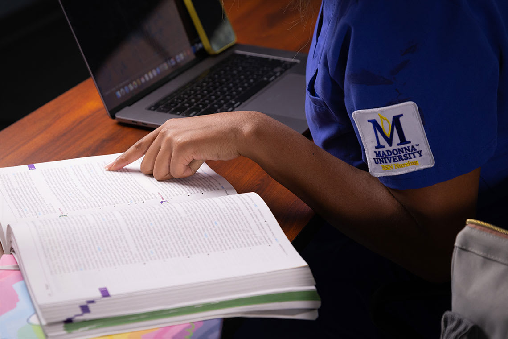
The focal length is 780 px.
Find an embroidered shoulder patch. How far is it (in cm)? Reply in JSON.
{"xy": [393, 138], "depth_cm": 77.1}
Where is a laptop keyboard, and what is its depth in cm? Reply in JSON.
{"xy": [223, 86], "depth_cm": 108.4}
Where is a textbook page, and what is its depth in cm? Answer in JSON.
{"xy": [149, 249], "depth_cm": 74.2}
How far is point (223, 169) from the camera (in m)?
0.929
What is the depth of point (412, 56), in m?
0.737
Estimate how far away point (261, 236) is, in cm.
76.8
